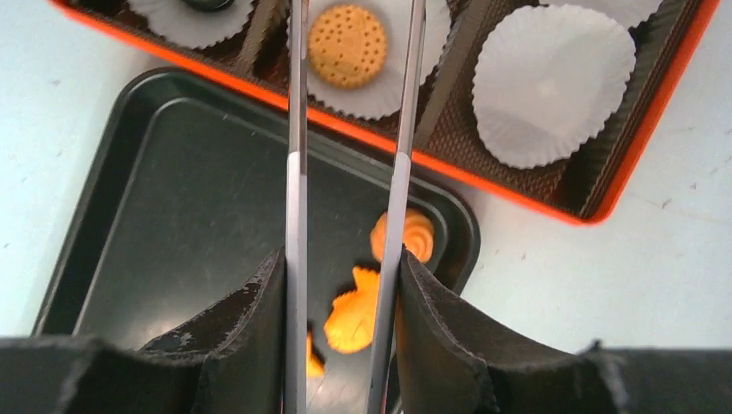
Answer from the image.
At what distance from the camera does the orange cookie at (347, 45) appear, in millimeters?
About 256 mm from the camera.
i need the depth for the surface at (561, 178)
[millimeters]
I'd estimate 277 mm.
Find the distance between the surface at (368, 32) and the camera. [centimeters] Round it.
That's 26 cm.
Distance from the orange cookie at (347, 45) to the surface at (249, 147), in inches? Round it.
Around 4 in, point to point.
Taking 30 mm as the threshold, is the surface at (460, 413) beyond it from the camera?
Yes
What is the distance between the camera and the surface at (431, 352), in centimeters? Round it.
The surface at (431, 352) sits about 8 cm away.
